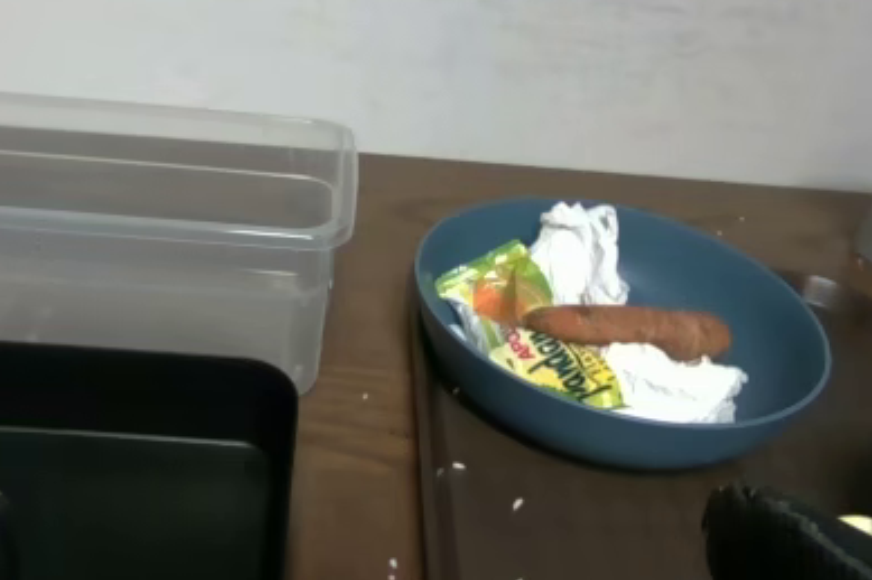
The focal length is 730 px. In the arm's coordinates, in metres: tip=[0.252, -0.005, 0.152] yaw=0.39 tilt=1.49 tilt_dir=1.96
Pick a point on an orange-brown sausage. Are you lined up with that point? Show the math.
Orange-brown sausage: pixel (689, 337)
Spot straight below the gripper: below the image
Offset right in the image ≈ 0.185 m
Offset up in the image ≈ 0.237 m
Image right, in the arm's axes = (cos(yaw), sin(yaw)) = (cos(0.39), sin(0.39)) = (0.925, 0.380)
Image up, in the arm's axes = (-sin(yaw), cos(yaw)) = (-0.380, 0.925)
Move = offset right × image right + offset up × image up = 0.185 × (0.925, 0.380) + 0.237 × (-0.380, 0.925) = (0.081, 0.290) m
Target = tip + move = (0.252, -0.005) + (0.081, 0.290) = (0.333, 0.285) m
Length of the move = √(0.081² + 0.290²) = 0.301 m
Lined up (within 0.02 m)? 0.301 ≥ 0.02, so no
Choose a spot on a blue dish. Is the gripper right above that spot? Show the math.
Blue dish: pixel (682, 272)
Spot straight below the gripper: below the image
Offset right in the image ≈ 0.202 m
Offset up in the image ≈ 0.297 m
Image right, in the arm's axes = (cos(yaw), sin(yaw)) = (cos(0.39), sin(0.39)) = (0.925, 0.380)
Image up, in the arm's axes = (-sin(yaw), cos(yaw)) = (-0.380, 0.925)
Move = offset right × image right + offset up × image up = 0.202 × (0.925, 0.380) + 0.297 × (-0.380, 0.925) = (0.074, 0.351) m
Target = tip + move = (0.252, -0.005) + (0.074, 0.351) = (0.326, 0.346) m
Length of the move = √(0.074² + 0.351²) = 0.359 m
Lined up (within 0.02 m)? 0.359 ≥ 0.02, so no
